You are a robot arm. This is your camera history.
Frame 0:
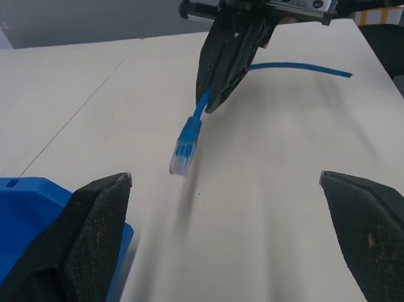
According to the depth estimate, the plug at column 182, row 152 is 6.6 inches from the camera.
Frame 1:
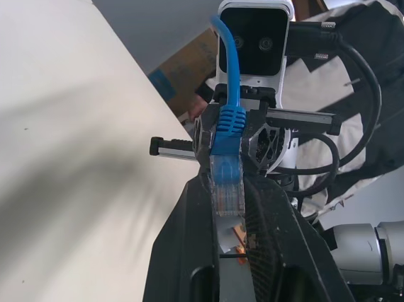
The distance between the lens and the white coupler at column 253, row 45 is 7.0 inches.
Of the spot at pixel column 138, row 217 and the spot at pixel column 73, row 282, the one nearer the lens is the spot at pixel column 73, row 282.
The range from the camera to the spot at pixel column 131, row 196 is 12.9 inches.
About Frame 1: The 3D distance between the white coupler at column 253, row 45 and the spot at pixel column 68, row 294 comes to 8.4 inches.
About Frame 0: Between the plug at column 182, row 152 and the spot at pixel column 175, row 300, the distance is 3.8 inches.
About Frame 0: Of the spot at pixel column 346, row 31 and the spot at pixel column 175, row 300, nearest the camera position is the spot at pixel column 175, row 300.
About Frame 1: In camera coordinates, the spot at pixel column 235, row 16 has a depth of 6.7 inches.
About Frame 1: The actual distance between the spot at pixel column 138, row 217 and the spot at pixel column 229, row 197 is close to 10.1 inches.
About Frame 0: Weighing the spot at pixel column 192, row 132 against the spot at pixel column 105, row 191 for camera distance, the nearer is the spot at pixel column 105, row 191.
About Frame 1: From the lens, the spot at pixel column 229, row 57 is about 4.6 inches away.
